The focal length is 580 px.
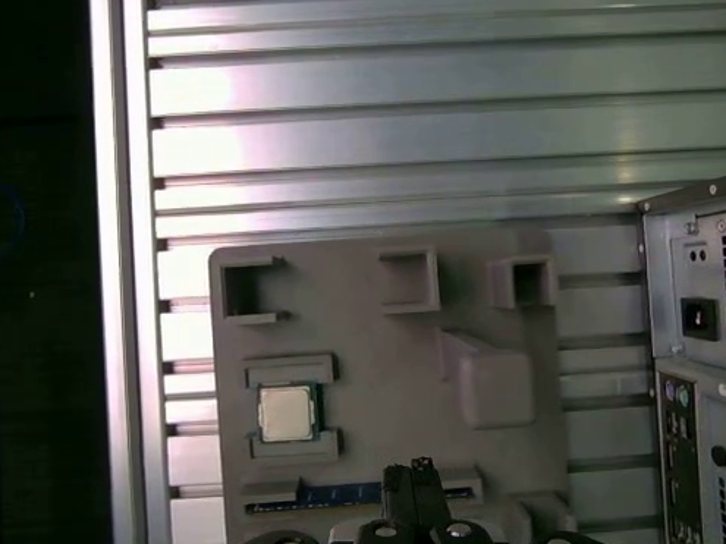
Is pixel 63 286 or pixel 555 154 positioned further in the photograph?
pixel 63 286

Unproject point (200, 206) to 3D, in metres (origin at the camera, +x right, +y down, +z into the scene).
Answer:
(-0.106, -0.043, 0.379)

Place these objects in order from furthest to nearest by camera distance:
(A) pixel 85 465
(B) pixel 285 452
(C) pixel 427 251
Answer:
(A) pixel 85 465
(B) pixel 285 452
(C) pixel 427 251

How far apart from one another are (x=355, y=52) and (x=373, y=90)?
2.8 cm

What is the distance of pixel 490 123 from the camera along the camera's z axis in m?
0.38

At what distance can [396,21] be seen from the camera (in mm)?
378

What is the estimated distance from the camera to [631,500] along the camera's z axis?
0.37 meters

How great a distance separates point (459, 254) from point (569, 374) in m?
0.11

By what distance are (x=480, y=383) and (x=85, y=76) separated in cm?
127.7

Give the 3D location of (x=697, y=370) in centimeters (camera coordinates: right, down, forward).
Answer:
(18.9, 5.5, 32.1)

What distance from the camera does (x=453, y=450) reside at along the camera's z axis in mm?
368

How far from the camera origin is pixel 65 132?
1235mm

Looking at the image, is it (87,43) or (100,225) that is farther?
(87,43)

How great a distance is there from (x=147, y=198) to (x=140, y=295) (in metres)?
0.06

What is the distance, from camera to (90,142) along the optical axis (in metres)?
1.23

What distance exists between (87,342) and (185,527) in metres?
0.97

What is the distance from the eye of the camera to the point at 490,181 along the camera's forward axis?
37.7cm

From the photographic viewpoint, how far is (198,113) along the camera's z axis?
38.0 cm

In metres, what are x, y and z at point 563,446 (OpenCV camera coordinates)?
(0.129, 0.112, 0.369)

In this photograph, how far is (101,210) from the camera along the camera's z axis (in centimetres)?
37.8

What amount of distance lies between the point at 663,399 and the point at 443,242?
16.9cm

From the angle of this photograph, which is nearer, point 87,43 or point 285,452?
point 285,452

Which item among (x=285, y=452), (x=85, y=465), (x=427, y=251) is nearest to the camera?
(x=427, y=251)
